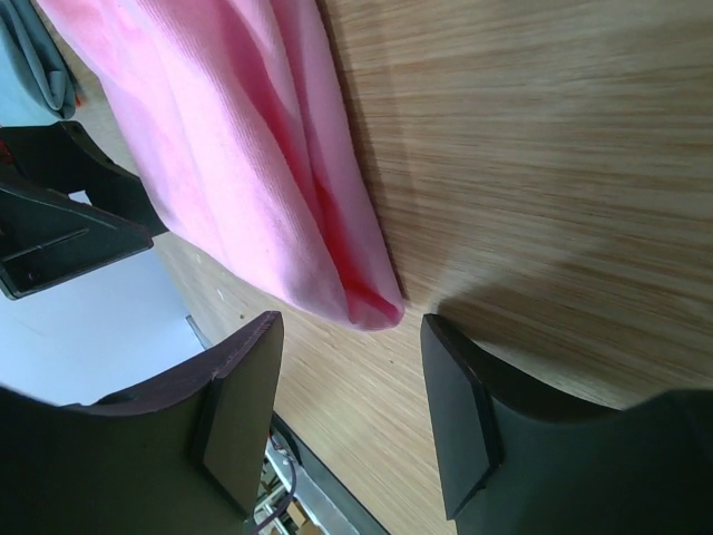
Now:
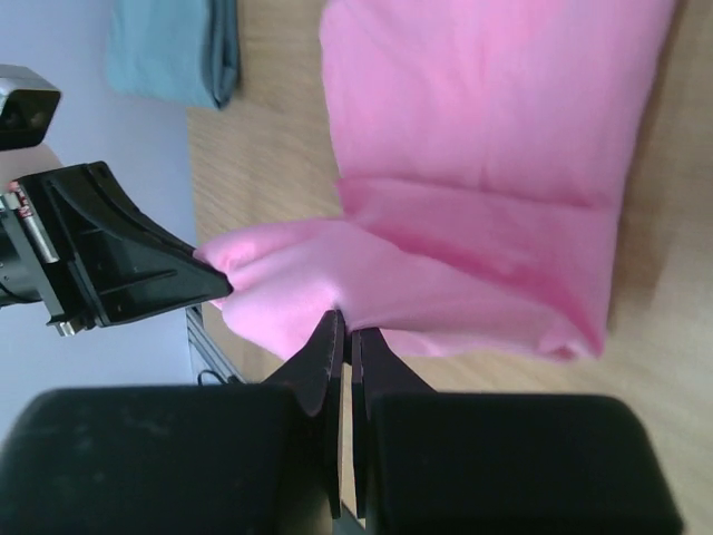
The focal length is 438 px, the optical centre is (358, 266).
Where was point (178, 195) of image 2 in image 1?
hidden
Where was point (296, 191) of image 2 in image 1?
hidden
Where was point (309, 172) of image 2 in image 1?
hidden
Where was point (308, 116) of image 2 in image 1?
hidden
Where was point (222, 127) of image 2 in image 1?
[98, 135]
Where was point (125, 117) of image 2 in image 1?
hidden
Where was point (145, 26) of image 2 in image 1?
out of view
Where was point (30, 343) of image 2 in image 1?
[49, 393]
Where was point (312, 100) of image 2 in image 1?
hidden
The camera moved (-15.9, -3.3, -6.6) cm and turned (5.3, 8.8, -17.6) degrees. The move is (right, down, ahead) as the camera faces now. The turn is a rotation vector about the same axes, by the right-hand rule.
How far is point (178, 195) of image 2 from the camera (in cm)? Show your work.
Same point in image 1: hidden, so can't triangulate
Depth: about 76.7 cm
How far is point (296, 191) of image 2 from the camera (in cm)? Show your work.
Same point in image 1: hidden, so can't triangulate
Depth: about 44.3 cm
